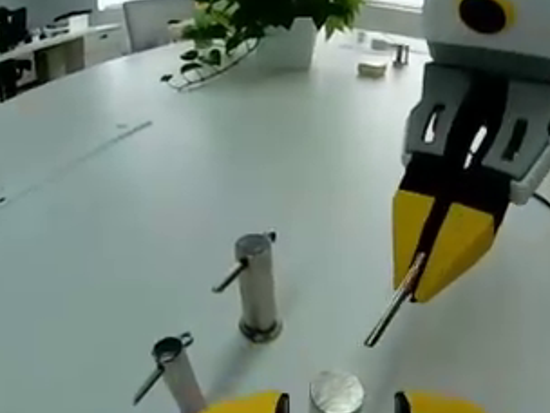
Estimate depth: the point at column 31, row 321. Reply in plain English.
Estimated at 227 millimetres.
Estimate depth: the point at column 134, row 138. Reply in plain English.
Estimated at 500 millimetres.
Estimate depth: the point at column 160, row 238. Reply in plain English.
Estimated at 311 millimetres.
